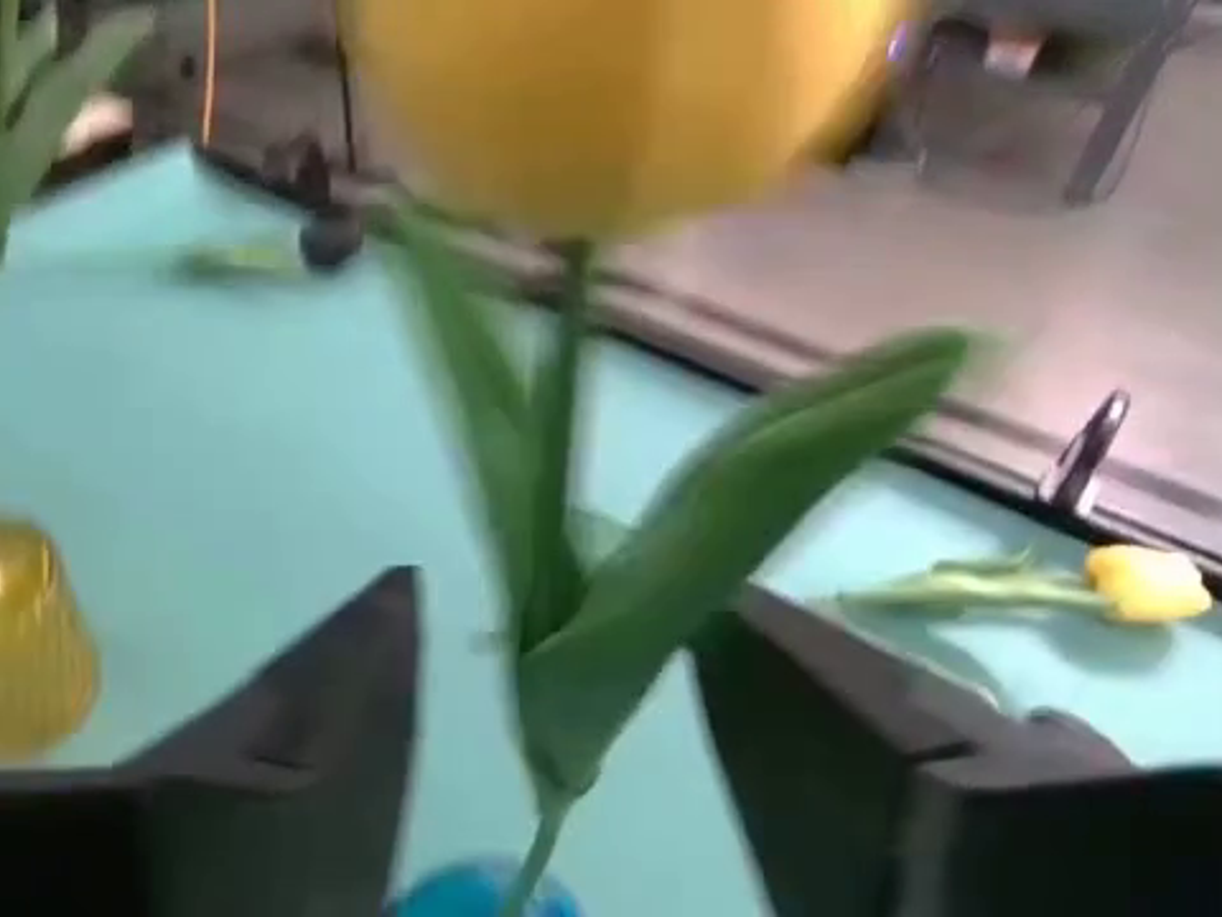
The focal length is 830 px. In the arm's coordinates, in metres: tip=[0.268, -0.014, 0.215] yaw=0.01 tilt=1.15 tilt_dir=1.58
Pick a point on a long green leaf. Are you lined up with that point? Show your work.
Long green leaf: pixel (765, 472)
Spot straight below the gripper: (573, 597)
Offset right in the image ≈ 0.017 m
Offset up in the image ≈ -0.006 m (measured parallel to the ground, though from here the point appears above the landing spot)
Image right, in the arm's axes = (cos(yaw), sin(yaw)) = (cos(0.01), sin(0.01)) = (1.000, 0.010)
Image up, in the arm's axes = (-sin(yaw), cos(yaw)) = (-0.010, 1.000)
Move = offset right · image right + offset up · image up = 0.017 · (1.000, 0.010) + (-0.006) · (-0.010, 1.000) = (0.017, -0.006) m
Goal = tip + move = (0.268, -0.014) + (0.017, -0.006) = (0.285, -0.020) m
Distance to move = √(0.017² + (-0.006)²) = 0.018 m
Lined up (within 0.02 m)? 0.018 < 0.02, so yes
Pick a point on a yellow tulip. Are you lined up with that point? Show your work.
Yellow tulip: pixel (1144, 576)
Spot straight below the gripper: (573, 597)
Offset right in the image ≈ 0.282 m
Offset up in the image ≈ 0.161 m
Image right, in the arm's axes = (cos(yaw), sin(yaw)) = (cos(0.01), sin(0.01)) = (1.000, 0.010)
Image up, in the arm's axes = (-sin(yaw), cos(yaw)) = (-0.010, 1.000)
Move = offset right · image right + offset up · image up = 0.282 · (1.000, 0.010) + 0.161 · (-0.010, 1.000) = (0.280, 0.164) m
Goal = tip + move = (0.268, -0.014) + (0.280, 0.164) = (0.548, 0.150) m
Distance to move = √(0.280² + 0.164²) = 0.324 m
Lined up (within 0.02 m)? 0.324 ≥ 0.02, so no
